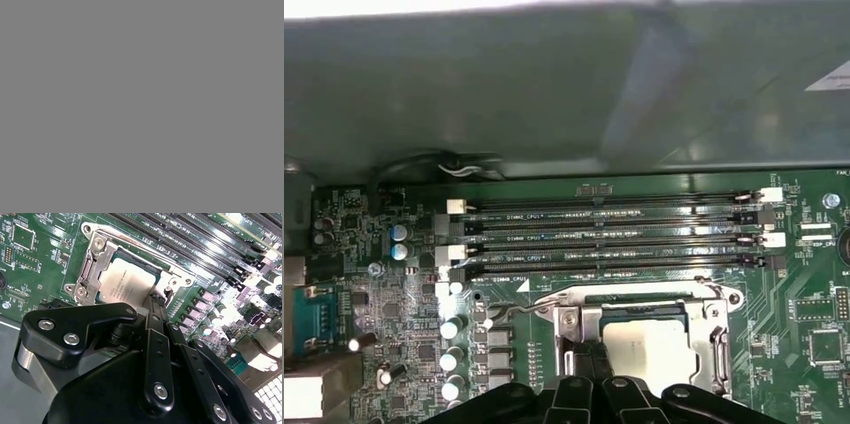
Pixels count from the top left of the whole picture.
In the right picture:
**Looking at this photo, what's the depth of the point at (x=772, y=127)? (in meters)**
Maybe 0.11 m.

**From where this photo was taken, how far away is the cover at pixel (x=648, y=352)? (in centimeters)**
Looks like 16 cm.

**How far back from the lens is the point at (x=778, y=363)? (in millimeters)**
About 171 mm from the camera.

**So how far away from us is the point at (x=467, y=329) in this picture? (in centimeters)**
Close to 17 cm.

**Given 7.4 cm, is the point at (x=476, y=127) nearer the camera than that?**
Nope

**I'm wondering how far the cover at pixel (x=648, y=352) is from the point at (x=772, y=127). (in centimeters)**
Estimated: 11 cm.

